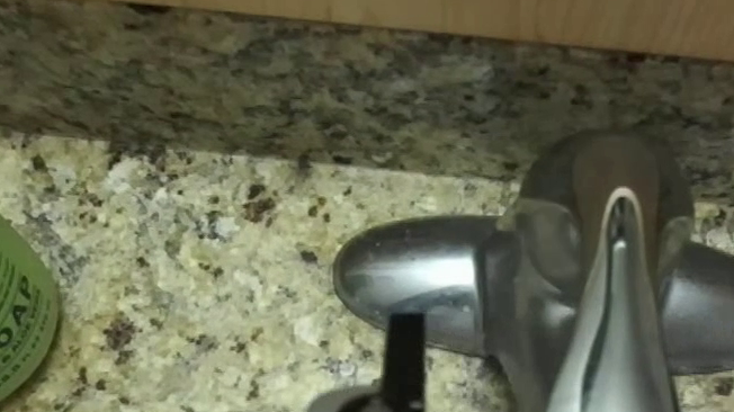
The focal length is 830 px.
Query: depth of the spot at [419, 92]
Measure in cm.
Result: 25.9 cm
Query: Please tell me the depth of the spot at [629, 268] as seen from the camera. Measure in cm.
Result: 16.3 cm
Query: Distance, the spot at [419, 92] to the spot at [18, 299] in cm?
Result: 13.4 cm
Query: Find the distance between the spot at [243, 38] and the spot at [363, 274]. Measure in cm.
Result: 8.4 cm
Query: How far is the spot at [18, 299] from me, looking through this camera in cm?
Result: 25.3 cm
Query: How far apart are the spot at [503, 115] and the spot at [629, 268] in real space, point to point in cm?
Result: 11.0 cm
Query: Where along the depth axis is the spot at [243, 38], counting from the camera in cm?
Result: 24.9 cm
